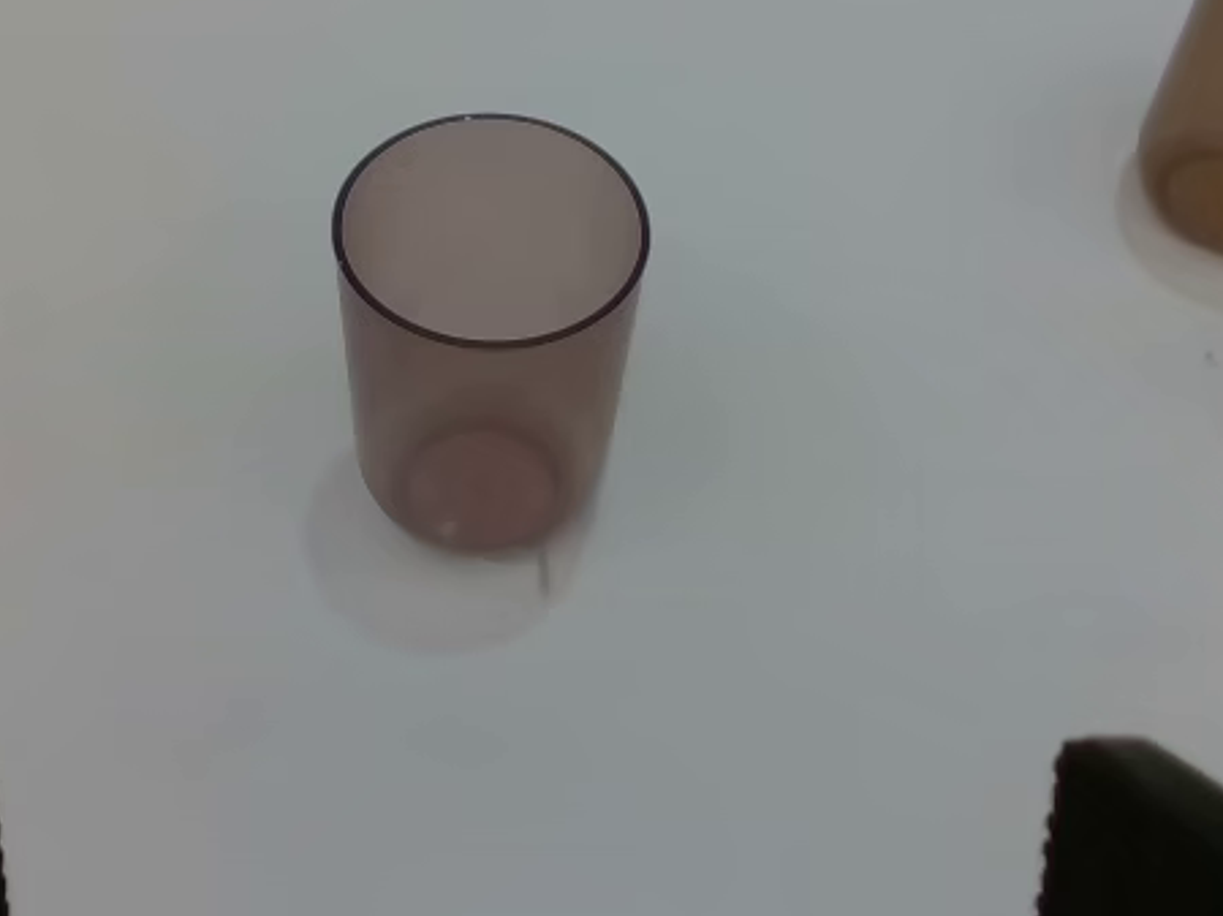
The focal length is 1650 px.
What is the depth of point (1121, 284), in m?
0.46
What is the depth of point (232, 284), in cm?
45.4
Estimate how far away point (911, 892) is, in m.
0.35
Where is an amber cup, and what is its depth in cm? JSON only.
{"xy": [490, 229], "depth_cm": 37.1}
